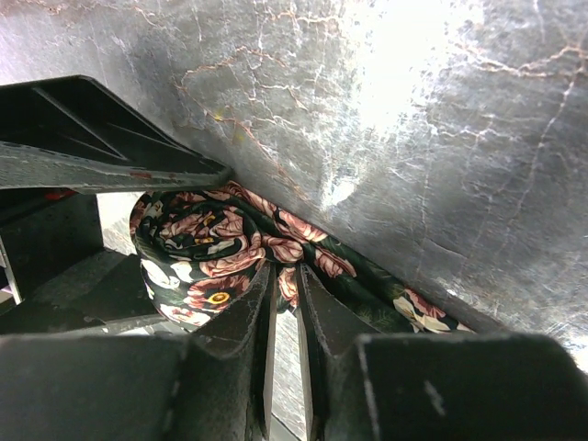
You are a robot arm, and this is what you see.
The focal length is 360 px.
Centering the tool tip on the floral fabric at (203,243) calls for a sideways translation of 3.1 centimetres to the left.
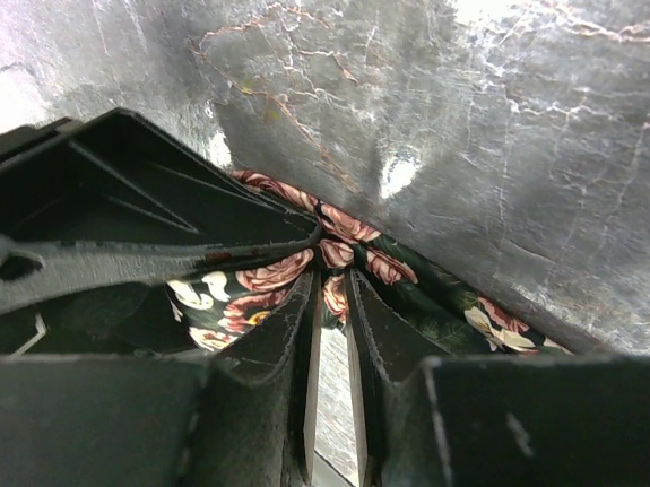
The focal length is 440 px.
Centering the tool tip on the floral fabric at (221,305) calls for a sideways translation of 3.5 centimetres to the left.
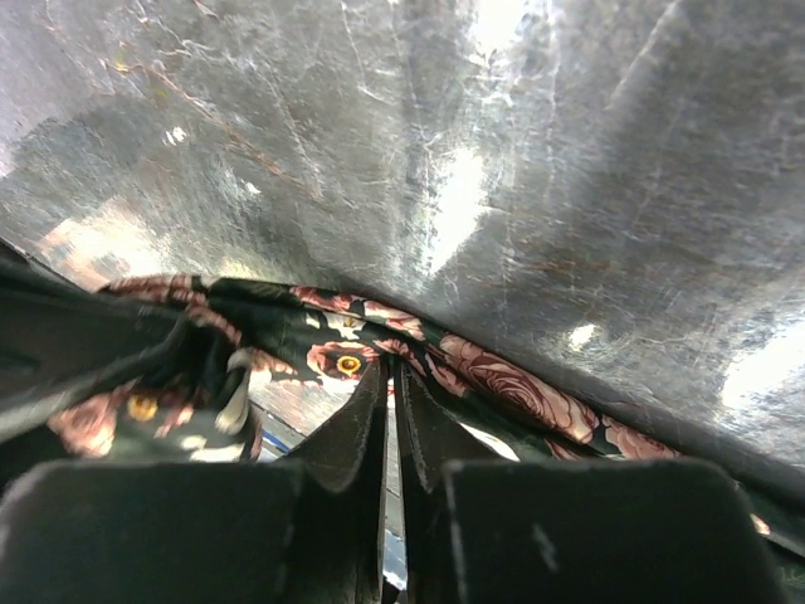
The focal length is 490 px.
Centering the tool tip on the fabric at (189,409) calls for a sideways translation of 5.1 centimetres to the left.
